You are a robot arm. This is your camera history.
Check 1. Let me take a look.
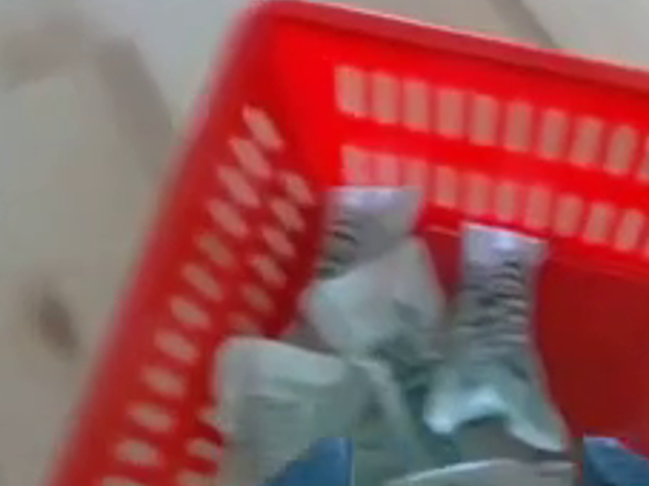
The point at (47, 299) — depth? 0.231 meters.
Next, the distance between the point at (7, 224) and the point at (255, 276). 0.079 meters.
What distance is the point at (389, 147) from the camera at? 0.207 meters.
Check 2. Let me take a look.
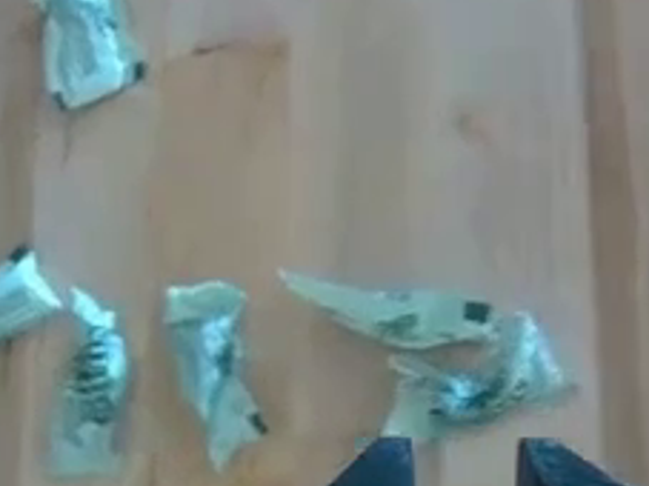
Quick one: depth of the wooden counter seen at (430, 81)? 0.279 meters.
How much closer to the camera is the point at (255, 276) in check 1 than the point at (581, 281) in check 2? 0.051 meters.
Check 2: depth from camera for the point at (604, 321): 0.244 meters.
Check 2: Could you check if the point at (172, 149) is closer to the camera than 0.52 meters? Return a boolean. True
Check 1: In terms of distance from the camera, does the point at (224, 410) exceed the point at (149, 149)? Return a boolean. False
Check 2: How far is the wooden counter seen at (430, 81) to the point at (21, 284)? 0.141 meters.
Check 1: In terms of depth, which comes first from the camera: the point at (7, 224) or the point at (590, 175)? The point at (590, 175).
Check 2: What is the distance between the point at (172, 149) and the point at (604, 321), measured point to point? 0.144 meters.
